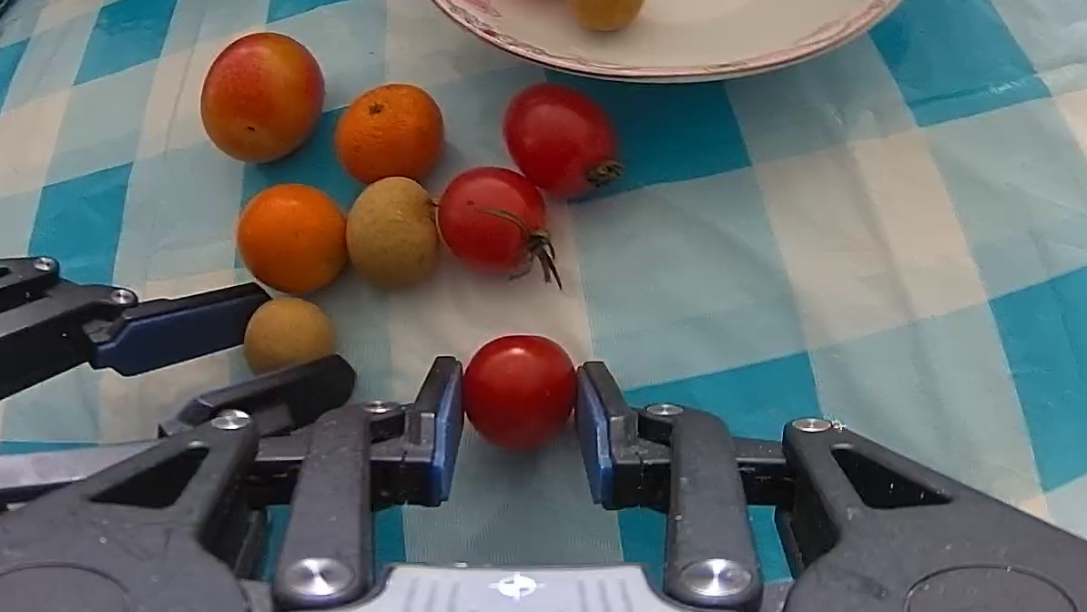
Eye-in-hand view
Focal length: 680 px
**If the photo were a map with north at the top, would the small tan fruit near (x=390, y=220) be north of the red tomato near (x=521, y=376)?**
yes

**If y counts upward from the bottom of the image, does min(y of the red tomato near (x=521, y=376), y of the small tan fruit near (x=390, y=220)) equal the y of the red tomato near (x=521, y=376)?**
yes

